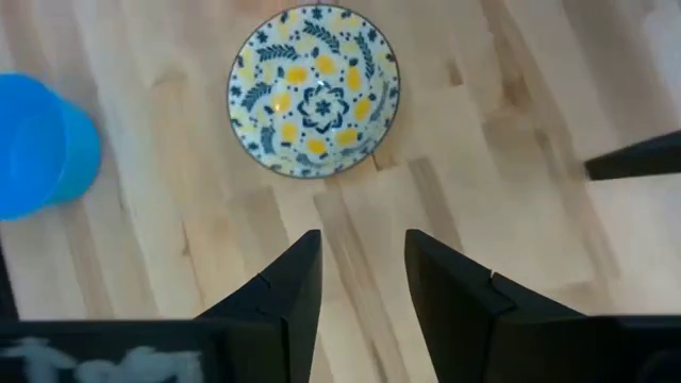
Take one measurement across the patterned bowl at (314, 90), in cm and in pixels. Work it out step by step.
Actual size ≈ 11.9 cm
Opposite edges: (228, 91), (399, 91)
Apparent size = 399 - 228 = 171 px
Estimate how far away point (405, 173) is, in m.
0.277
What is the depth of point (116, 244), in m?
0.313
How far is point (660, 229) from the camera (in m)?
0.249
